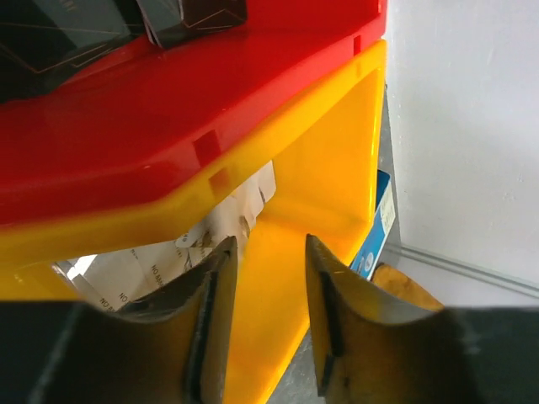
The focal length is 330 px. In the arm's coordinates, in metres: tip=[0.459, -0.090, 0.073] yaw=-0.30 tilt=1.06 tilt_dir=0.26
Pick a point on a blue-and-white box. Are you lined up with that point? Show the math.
Blue-and-white box: at (364, 264)
Where the gripper would land, going straight down: (194, 221)
Offset right in the picture ≈ 0.272 m
Offset up in the picture ≈ -0.167 m
Picture right, in the arm's axes = (cos(yaw), sin(yaw)) = (cos(-0.30), sin(-0.30)) = (0.955, -0.296)
Picture up, in the arm's axes = (-sin(yaw), cos(yaw)) = (0.296, 0.955)
Move = offset right * picture right + offset up * picture up = 0.272 * (0.955, -0.296) + (-0.167) * (0.296, 0.955) = (0.210, -0.240) m
Goal = tip + move = (0.459, -0.090) + (0.210, -0.240) = (0.669, -0.330) m
Length of the move = sqrt(0.210^2 + (-0.240)^2) = 0.319 m
Lined up (within 0.02 m)? 0.319 >= 0.02, so no
